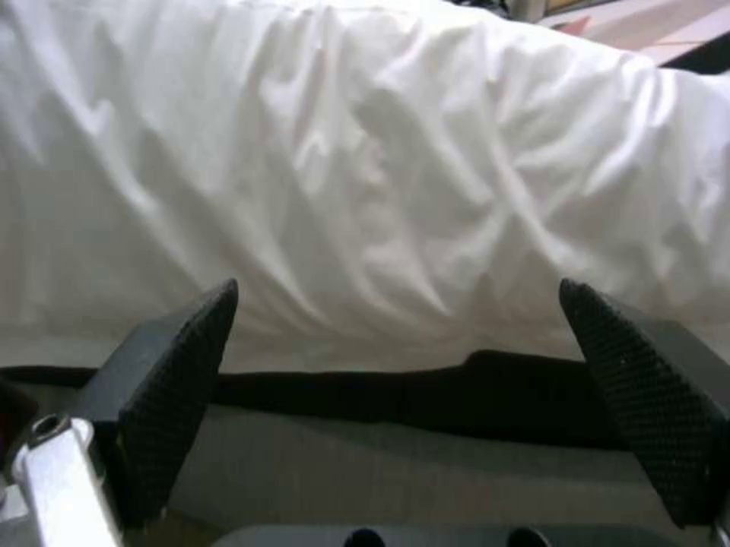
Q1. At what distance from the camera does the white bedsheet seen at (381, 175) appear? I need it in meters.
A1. 0.317 meters

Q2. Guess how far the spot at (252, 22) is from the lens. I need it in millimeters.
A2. 305 millimeters

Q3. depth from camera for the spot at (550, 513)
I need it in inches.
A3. 19.0 inches

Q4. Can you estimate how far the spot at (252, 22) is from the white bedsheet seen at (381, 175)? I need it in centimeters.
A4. 14.3 centimeters

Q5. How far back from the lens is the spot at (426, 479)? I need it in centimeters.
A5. 46.5 centimeters

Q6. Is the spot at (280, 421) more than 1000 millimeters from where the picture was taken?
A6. nope

